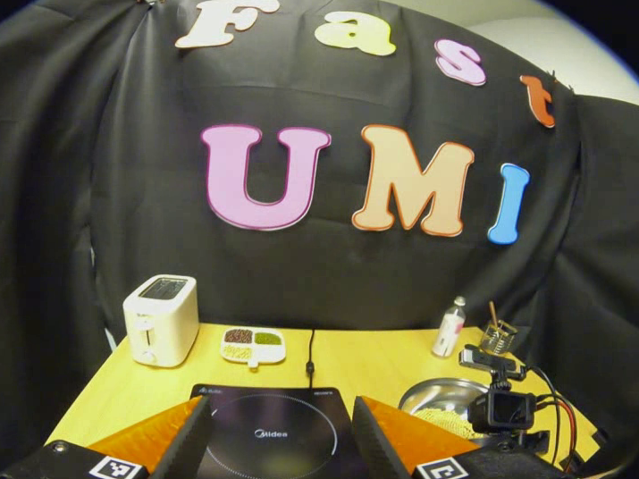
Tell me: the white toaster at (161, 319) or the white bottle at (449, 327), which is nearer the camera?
white toaster
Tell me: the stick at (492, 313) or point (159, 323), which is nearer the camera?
point (159, 323)
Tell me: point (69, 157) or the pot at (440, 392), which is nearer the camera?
pot at (440, 392)
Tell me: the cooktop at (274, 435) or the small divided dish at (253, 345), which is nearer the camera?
cooktop
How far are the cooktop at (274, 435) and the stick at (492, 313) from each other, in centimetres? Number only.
73.5
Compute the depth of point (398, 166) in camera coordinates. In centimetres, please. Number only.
67.4
